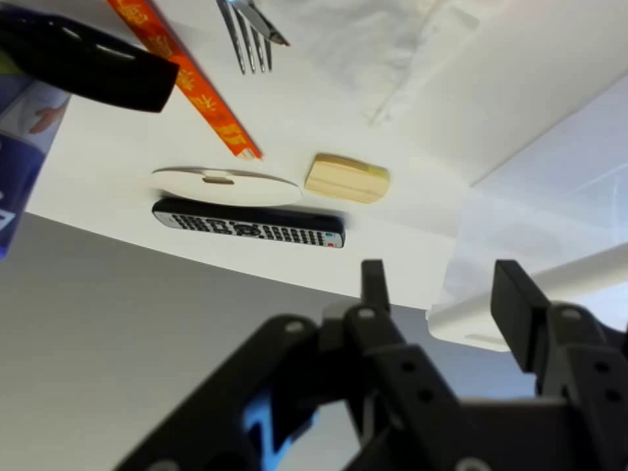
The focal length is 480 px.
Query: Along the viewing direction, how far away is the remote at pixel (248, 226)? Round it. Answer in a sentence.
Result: The camera depth at the remote at pixel (248, 226) is 0.50 m.
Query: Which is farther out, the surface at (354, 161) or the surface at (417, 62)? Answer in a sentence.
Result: Of the surface at (354, 161) and the surface at (417, 62), the one farther from the camera is the surface at (354, 161).
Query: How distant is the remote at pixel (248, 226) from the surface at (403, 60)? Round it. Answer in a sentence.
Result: Measured point to point, the surface at (403, 60) and the remote at pixel (248, 226) are 0.28 m apart.
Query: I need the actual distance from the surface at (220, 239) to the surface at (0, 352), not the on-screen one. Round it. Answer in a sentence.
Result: The estimated distance from the surface at (0, 352) to the surface at (220, 239) is 0.55 m.
